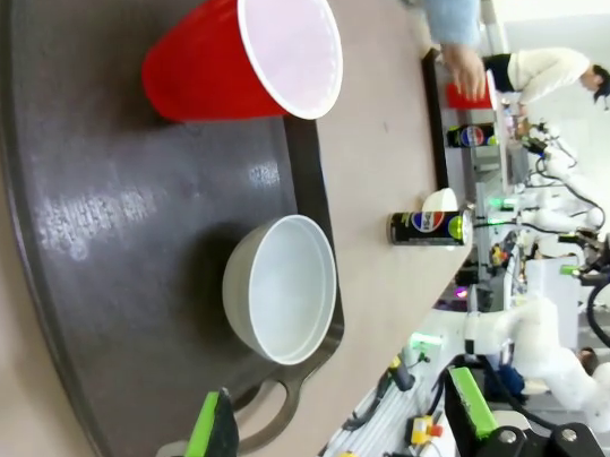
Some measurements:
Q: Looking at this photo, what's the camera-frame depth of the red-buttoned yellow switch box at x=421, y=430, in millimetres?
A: 1047mm or so.
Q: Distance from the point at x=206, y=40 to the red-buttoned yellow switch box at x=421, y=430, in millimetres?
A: It's about 1155mm.
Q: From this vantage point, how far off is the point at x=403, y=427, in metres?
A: 1.051m.
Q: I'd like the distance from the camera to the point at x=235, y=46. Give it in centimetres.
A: About 18.1cm.
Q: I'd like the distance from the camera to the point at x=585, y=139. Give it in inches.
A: Somewhere near 146.9in.
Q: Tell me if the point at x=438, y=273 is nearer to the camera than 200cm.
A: yes
